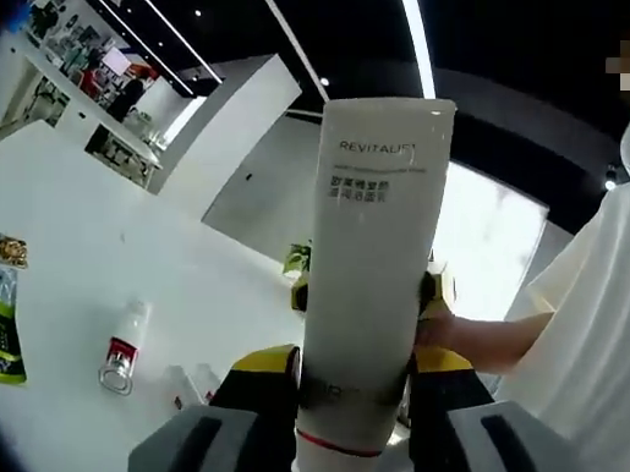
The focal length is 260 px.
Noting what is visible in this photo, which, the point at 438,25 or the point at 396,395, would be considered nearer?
the point at 396,395

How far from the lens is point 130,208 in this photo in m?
0.653

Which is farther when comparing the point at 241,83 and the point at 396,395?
the point at 241,83

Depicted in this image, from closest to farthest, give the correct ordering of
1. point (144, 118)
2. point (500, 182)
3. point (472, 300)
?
point (472, 300) < point (500, 182) < point (144, 118)

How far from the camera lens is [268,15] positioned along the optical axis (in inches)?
84.75

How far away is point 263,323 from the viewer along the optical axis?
0.649m

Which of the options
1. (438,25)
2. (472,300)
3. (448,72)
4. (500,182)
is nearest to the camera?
(438,25)

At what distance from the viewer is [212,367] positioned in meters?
0.342

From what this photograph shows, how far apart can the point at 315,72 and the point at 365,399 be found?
127.10 inches

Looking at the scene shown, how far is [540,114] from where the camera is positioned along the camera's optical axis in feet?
4.820

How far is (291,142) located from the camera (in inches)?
141.57

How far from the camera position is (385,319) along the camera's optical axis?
3.11 inches

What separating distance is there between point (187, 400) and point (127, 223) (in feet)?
1.765

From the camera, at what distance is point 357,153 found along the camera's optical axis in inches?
2.88

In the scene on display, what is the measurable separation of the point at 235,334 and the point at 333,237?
49.5cm

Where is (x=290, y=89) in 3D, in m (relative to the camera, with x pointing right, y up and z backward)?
(-0.356, 1.812, -2.861)

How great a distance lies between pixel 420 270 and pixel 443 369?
0.040 meters

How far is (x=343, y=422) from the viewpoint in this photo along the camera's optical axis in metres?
0.088

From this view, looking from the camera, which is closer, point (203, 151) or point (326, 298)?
point (326, 298)

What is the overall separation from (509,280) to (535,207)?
95.2 cm

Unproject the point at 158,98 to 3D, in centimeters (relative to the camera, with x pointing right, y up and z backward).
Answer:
(-357.8, 292.8, -434.1)

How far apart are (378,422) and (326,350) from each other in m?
0.046

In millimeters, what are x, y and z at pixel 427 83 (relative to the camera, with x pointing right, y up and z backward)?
(861, 1220, -1655)
